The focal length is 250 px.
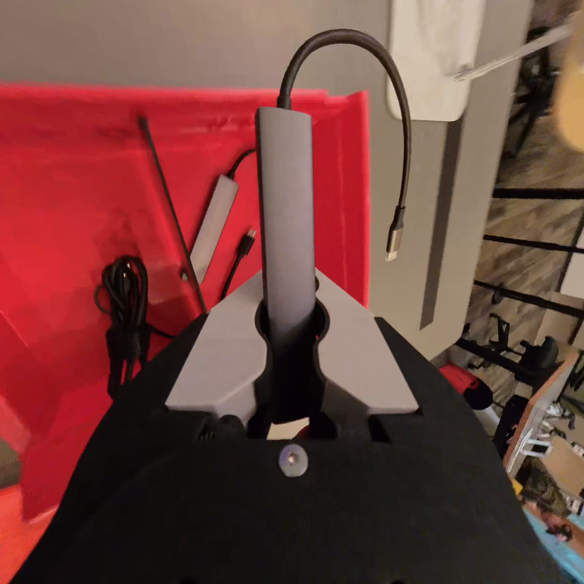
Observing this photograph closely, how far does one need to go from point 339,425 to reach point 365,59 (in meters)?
0.362

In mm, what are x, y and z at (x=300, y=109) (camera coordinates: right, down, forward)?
(6, -125, 168)

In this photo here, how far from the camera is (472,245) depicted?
1.727 ft

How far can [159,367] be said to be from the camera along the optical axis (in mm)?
73

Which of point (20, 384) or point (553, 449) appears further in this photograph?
point (553, 449)

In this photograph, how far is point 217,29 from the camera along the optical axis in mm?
198

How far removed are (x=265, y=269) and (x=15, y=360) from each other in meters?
0.222

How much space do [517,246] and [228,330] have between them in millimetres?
3286

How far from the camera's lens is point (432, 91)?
1.076 ft

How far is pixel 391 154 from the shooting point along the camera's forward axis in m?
0.333

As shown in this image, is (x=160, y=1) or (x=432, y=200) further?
(x=432, y=200)

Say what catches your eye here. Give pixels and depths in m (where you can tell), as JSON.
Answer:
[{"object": "coiled black cable", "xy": [125, 303]}, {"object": "red bin", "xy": [79, 189], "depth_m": 0.183}, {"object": "metal plug", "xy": [395, 237], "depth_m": 0.181}, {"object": "long grey hub", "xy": [284, 196], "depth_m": 0.090}]

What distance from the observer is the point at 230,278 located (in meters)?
0.259

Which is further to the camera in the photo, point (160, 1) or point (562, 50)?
point (562, 50)

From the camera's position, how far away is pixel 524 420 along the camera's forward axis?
1.613 meters

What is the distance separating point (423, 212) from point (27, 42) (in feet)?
1.505

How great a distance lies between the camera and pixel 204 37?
19.5 centimetres

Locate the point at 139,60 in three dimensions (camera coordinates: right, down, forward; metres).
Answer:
(-0.112, -0.171, 0.181)
